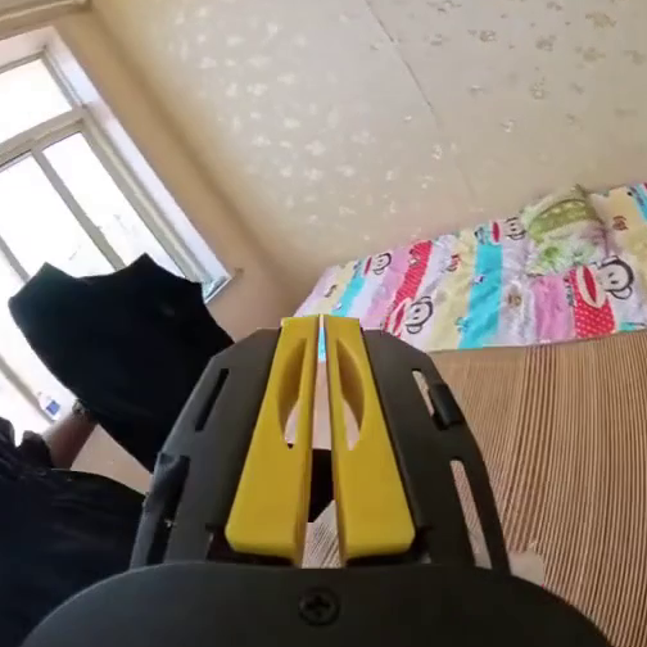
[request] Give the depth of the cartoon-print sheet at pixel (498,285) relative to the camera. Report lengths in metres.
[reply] About 1.155 m.
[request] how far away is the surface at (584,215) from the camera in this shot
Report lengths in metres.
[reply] 1.039 m from the camera.
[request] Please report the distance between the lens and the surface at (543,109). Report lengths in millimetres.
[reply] Roughly 1103 mm.
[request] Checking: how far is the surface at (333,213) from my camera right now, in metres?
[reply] Roughly 1.910 m from the viewpoint.
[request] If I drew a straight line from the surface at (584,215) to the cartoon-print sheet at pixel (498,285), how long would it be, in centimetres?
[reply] My estimate is 41.7 cm.
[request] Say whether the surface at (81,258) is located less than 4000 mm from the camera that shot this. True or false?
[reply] True.
